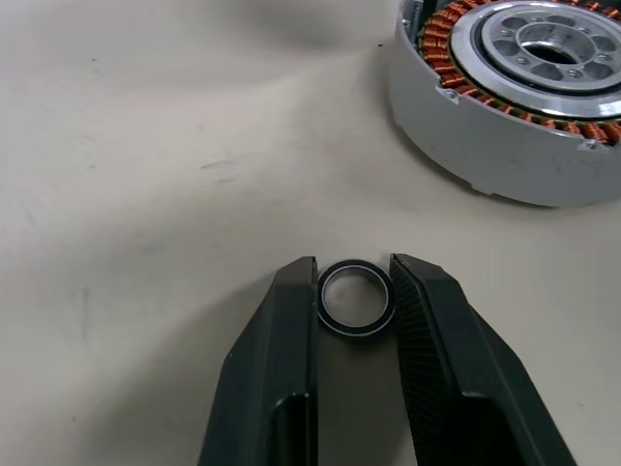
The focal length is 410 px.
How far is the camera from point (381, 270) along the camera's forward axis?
101mm

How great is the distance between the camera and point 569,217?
11.0 centimetres

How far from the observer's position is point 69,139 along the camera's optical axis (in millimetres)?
128

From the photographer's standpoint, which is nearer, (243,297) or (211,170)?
(243,297)

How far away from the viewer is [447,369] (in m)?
0.060

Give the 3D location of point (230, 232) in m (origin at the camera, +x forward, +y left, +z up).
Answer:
(0.108, 0.021, 0.000)

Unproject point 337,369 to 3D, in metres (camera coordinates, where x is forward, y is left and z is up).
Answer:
(0.088, -0.006, -0.030)

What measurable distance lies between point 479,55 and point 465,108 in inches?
1.01

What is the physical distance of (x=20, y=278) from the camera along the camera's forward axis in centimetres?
10.2

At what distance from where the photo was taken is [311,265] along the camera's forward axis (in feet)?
0.313

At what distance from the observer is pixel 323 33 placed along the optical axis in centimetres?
15.5

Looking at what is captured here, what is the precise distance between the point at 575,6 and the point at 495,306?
0.352ft

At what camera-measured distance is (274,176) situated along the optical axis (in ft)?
0.387

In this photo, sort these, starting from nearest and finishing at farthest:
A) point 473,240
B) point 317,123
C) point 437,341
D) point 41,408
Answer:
point 437,341 < point 41,408 < point 473,240 < point 317,123

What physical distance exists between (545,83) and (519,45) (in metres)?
0.018

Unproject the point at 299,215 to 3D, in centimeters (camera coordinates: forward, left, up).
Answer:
(11.1, 0.3, 0.5)

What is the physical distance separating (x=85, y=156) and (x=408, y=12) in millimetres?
109

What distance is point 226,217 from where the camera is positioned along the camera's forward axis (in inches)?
4.35

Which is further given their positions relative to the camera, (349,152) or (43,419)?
(349,152)

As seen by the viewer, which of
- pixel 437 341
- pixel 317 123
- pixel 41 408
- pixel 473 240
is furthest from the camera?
pixel 317 123

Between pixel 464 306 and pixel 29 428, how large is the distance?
89 mm

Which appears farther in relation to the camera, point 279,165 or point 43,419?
point 279,165
